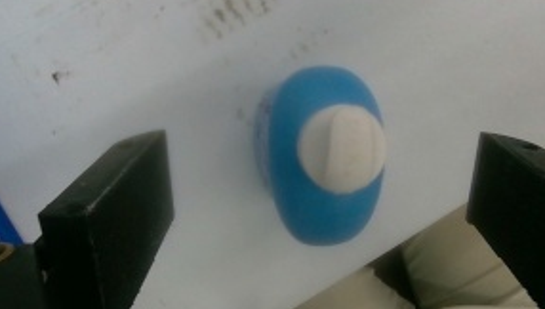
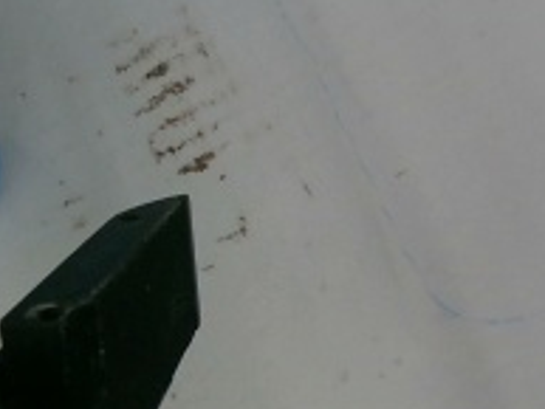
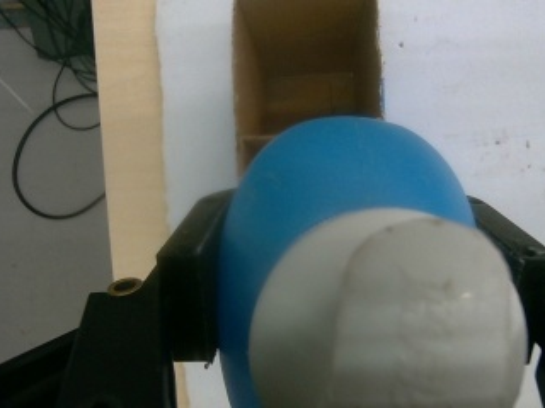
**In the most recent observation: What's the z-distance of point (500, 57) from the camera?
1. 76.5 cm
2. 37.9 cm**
2

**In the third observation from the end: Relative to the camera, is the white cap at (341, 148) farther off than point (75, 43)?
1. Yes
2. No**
2

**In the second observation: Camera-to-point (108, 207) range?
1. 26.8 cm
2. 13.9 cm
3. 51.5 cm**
1

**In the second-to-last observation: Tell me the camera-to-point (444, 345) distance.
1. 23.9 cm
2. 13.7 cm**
1

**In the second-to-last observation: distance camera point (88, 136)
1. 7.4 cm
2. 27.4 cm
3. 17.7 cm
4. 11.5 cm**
2

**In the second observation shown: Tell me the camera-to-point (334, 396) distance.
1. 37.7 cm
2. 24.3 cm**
2

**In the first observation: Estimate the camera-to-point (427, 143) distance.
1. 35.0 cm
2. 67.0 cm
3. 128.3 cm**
1

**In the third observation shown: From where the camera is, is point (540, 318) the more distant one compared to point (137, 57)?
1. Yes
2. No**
2

